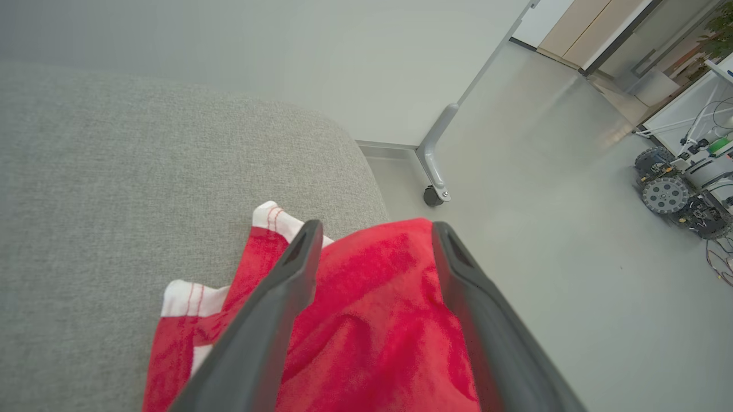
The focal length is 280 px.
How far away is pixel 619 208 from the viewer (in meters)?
1.283

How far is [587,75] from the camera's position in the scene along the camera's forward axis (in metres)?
2.568

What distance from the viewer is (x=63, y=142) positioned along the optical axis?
17.2 centimetres

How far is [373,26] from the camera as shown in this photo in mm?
513

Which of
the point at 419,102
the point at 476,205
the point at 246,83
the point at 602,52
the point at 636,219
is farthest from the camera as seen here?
the point at 602,52

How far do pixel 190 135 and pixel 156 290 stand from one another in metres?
0.125

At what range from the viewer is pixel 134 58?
0.448 m

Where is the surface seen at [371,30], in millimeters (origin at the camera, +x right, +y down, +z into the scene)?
(10, -325, 519)

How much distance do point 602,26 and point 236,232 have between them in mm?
3296

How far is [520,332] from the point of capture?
0.207ft

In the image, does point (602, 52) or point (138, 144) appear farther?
point (602, 52)

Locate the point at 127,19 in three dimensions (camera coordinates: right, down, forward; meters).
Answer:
(-0.358, -0.279, 0.403)

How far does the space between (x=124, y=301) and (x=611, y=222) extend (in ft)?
5.159

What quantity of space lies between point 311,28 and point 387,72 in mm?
184

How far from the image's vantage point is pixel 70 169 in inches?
6.48

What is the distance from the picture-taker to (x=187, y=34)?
44.2cm

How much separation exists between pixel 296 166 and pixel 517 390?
22.7cm

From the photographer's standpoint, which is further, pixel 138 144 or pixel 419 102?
pixel 419 102

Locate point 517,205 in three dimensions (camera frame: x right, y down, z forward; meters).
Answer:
(0.543, 0.002, 1.010)

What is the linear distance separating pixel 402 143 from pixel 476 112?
0.723 m

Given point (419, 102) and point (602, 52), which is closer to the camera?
point (419, 102)

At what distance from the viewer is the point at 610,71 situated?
256.3cm

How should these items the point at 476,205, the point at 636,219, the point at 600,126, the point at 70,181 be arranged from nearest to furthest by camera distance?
the point at 70,181, the point at 476,205, the point at 636,219, the point at 600,126
